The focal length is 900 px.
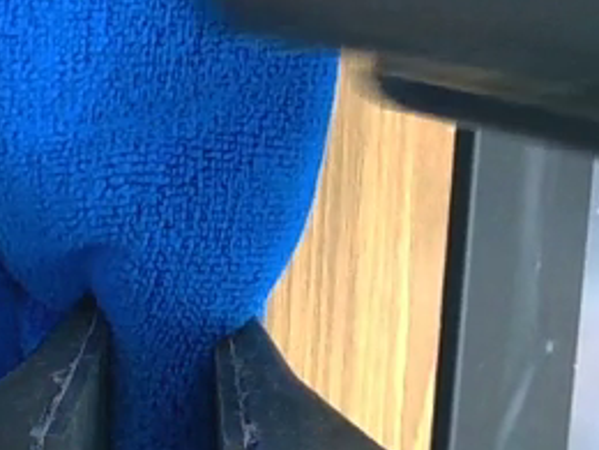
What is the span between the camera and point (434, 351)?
0.30 m

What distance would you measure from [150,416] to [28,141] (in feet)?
0.14

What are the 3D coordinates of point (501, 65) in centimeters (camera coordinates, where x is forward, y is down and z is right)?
(6.8, -1.2, 1.5)

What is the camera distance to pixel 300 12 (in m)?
0.07

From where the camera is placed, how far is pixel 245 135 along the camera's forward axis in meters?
0.12

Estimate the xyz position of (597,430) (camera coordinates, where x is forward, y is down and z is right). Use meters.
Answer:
(0.474, 0.104, 0.149)

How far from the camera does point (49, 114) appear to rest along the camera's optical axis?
0.12 meters

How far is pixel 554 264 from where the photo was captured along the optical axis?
1.268 ft

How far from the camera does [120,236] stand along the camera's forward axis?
119 mm

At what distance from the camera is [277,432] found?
3.55 inches

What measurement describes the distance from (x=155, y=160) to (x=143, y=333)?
0.079 ft

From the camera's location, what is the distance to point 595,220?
0.43 metres

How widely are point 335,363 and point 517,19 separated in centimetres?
18.5

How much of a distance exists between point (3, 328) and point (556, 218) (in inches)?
11.50

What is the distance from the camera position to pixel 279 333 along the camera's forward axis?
22.0 centimetres

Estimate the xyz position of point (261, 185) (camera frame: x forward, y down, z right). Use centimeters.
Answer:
(12.1, -0.5, -0.5)
